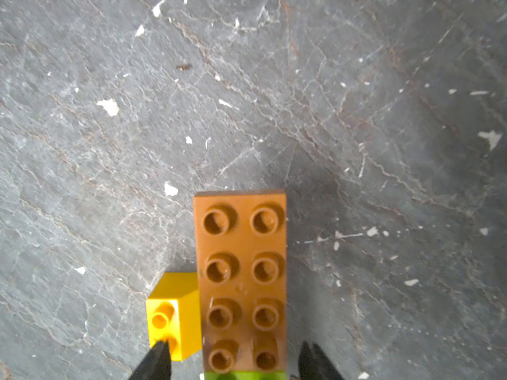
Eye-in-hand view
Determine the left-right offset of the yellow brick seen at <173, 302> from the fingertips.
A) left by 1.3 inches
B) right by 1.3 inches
A) left by 1.3 inches
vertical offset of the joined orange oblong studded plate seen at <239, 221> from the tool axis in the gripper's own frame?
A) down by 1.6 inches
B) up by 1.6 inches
B) up by 1.6 inches
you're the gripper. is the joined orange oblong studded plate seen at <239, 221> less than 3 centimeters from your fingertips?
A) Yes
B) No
B) No
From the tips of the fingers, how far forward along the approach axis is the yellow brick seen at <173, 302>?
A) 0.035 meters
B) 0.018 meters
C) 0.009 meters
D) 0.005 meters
A) 0.035 meters
